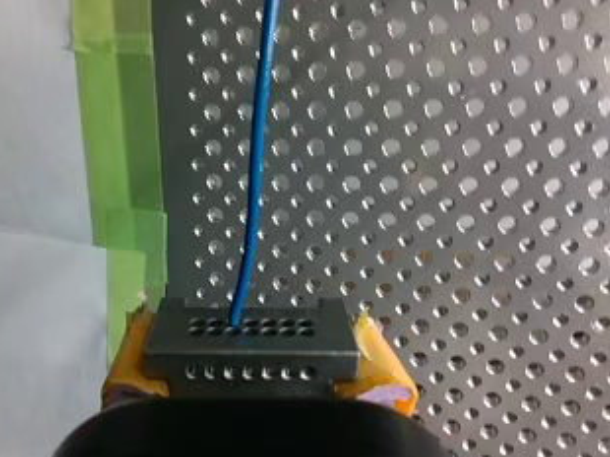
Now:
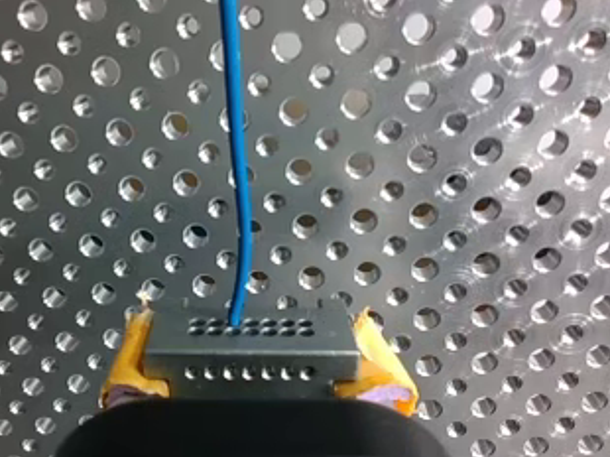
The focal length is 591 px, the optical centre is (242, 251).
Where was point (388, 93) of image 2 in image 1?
[597, 373]
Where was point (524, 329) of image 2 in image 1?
out of view
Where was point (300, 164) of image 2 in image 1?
[530, 399]
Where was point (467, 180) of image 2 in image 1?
out of view
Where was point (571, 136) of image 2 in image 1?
out of view
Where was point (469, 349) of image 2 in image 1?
out of view
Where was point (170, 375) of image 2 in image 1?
moved
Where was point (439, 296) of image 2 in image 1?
out of view
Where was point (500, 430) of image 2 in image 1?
out of view
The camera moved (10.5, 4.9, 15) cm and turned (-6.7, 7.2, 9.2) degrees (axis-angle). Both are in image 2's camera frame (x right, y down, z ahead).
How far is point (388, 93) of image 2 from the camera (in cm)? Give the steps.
Match in image 1: (597, 373)
Lens distortion: small
Corrected for the turn = (597, 373) rotated by (6.7, -7.2, -9.2) degrees = (508, 249)
Disparity in y = 249 - 93 = 156 px
Pixels from centre = 249 - 251 = -2 px
Depth = (focal length * move down - pixels from centre * move ahead) / disparity = (591 * 4.9 - (-2) * 15) / 156 = (2895.9 - (-30)) / 156 = 2925.9 / 156 = 18.8 cm
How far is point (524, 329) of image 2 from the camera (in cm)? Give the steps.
Match in image 1: out of view, so can't triangulate
Depth by eye: about 21.6 cm
